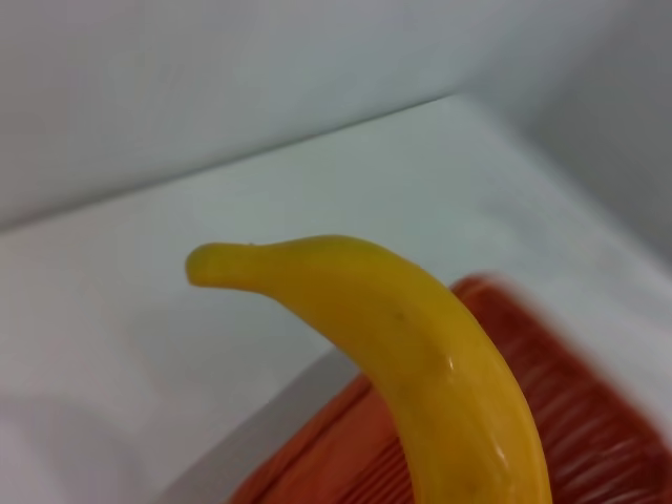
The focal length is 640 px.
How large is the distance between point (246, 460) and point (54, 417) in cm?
11.5

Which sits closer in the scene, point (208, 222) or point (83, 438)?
point (83, 438)

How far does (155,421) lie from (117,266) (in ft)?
0.407

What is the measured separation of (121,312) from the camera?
43.5 cm

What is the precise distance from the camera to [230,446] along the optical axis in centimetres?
40.0

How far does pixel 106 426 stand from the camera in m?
0.379

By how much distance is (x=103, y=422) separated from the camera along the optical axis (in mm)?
380

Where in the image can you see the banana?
(420, 358)

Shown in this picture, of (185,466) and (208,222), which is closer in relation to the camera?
(185,466)

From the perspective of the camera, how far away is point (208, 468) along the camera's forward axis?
15.19 inches

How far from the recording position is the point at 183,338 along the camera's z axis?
0.440m

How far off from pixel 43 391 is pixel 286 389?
15.3 cm

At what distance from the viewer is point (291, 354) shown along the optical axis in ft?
1.533

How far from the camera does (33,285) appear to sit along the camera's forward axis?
1.393ft

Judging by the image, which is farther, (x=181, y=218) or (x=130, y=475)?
(x=181, y=218)

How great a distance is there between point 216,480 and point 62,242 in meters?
0.201

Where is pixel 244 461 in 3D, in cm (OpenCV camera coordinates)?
(-5.2, 12.8, 39.7)

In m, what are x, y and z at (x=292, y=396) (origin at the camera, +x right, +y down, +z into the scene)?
(-0.025, 0.098, 0.443)
